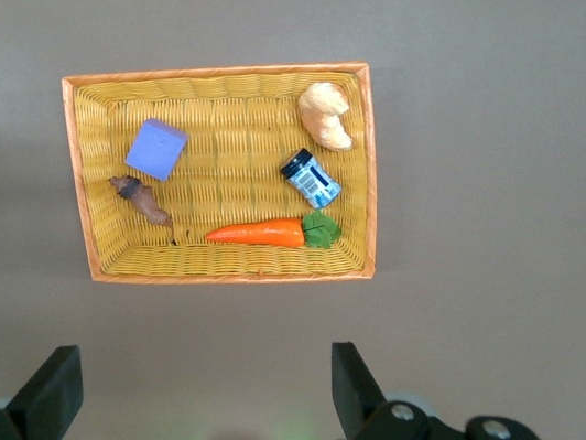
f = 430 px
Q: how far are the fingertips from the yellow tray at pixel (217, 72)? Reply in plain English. Roughly 42.2cm.
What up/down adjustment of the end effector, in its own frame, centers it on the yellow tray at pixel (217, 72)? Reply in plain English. It's 16.8cm up in the gripper's frame.
